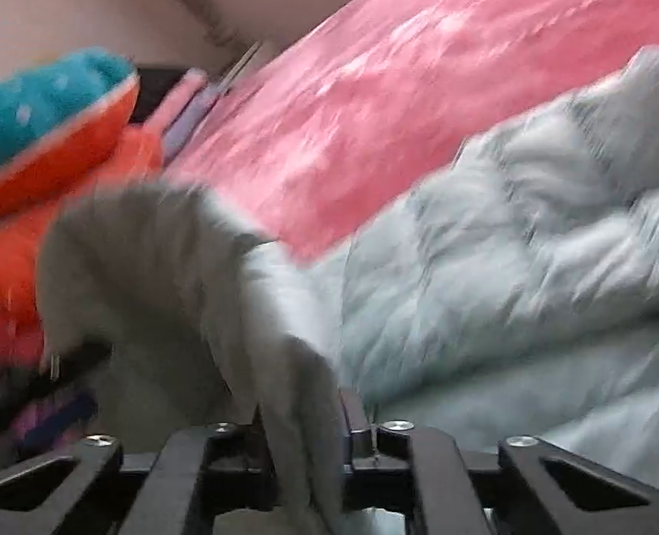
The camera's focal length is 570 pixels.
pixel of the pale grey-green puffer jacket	(628, 269)
